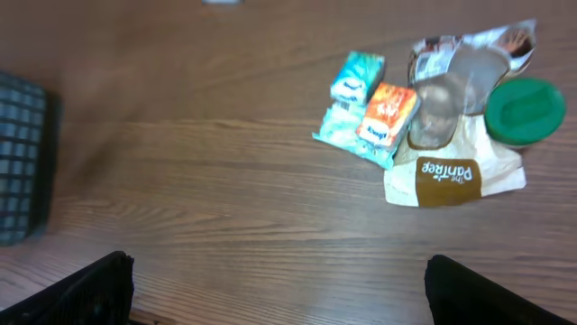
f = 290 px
How far apart are the spot at <258, 279> and the spot at <127, 181> in real space, point to point? Around 33.1 centimeters, point to point.
How far away does the spot at <127, 181> sit from the point where this was shot? About 57.5 centimeters from the camera.
whats closer to the camera the spot at <346, 134> or the spot at <232, 155> The spot at <346, 134> sits closer.
Any idea how far the spot at <232, 155> is from the spot at <346, 134>? My estimate is 19.9 centimeters.
which is deeper the spot at <363, 23> or the spot at <85, 190> Farther: the spot at <85, 190>
The spot at <85, 190> and the spot at <134, 244>: distance? Roughly 18.4 centimeters.
Find the depth of the spot at <258, 279>. Depth: 44.8 centimeters.
what depth is the spot at <134, 244> at 54.7 centimeters, roughly.
